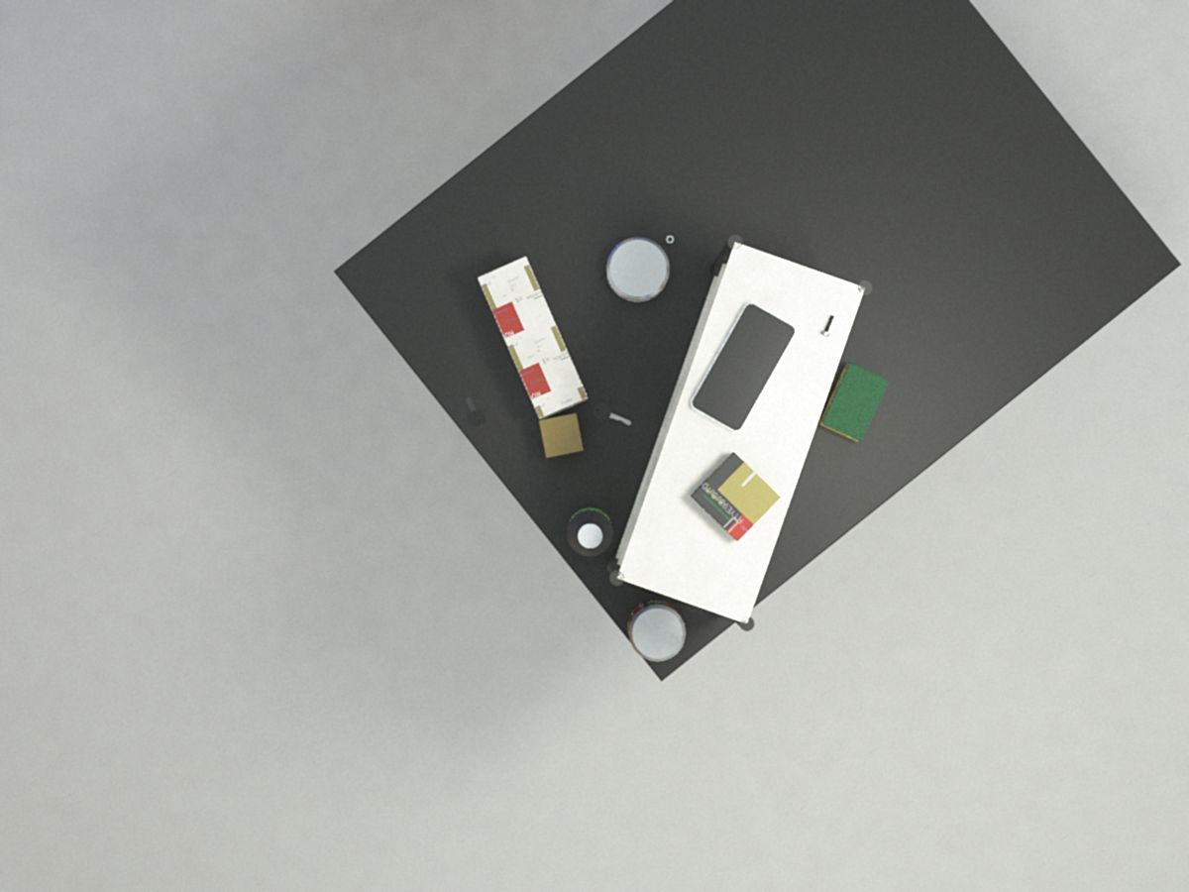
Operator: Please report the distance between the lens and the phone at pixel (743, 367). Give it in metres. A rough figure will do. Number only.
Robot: 2.1
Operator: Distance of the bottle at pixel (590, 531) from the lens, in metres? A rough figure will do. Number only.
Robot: 2.2
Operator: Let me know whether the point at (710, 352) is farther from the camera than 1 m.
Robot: Yep
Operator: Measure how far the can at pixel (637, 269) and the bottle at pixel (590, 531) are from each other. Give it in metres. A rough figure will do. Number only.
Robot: 0.4
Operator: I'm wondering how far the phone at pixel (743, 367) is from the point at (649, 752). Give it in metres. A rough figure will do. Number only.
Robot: 1.3
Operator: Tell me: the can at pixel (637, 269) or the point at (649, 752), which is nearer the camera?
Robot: can at pixel (637, 269)
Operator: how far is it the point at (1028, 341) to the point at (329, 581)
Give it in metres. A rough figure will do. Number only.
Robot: 1.4
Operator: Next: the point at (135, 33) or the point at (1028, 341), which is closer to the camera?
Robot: point at (1028, 341)
